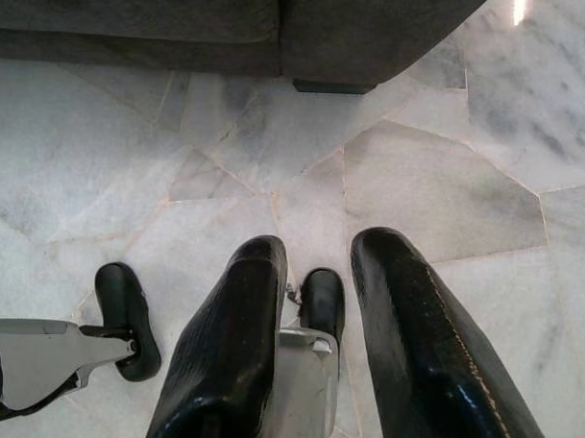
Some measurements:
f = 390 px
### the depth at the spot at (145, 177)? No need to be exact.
Approximately 0.66m

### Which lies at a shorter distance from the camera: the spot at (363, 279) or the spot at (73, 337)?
The spot at (363, 279)

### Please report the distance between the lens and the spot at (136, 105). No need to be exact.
Approximately 0.67m

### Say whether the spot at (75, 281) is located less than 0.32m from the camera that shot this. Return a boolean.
False

